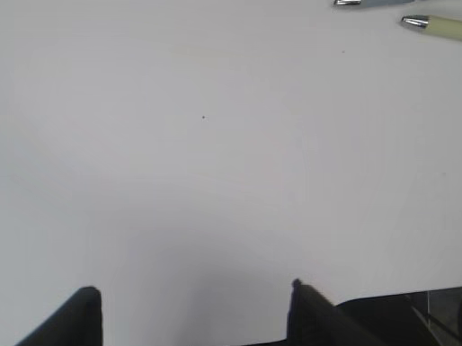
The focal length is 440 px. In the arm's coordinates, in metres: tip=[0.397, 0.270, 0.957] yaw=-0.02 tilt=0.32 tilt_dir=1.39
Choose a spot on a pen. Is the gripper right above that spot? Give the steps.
Pen: at (435, 26)
Going straight down, the gripper lands at: (176, 231)
Error right in the picture ≈ 0.179 m
Error up in the picture ≈ 0.145 m
Picture right, in the arm's axes = (cos(yaw), sin(yaw)) = (cos(-0.02), sin(-0.02)) = (1.000, -0.020)
Picture up, in the arm's axes = (-sin(yaw), cos(yaw)) = (0.020, 1.000)
Move = error right × picture right + error up × picture up = 0.179 × (1.000, -0.020) + 0.145 × (0.020, 1.000) = (0.182, 0.141) m
Goal = tip + move = (0.397, 0.270) + (0.182, 0.141) = (0.579, 0.411) m
Length of the move = √(0.182² + 0.141²) = 0.230 m
Lined up (within 0.02 m)? 0.230 ≥ 0.02, so no
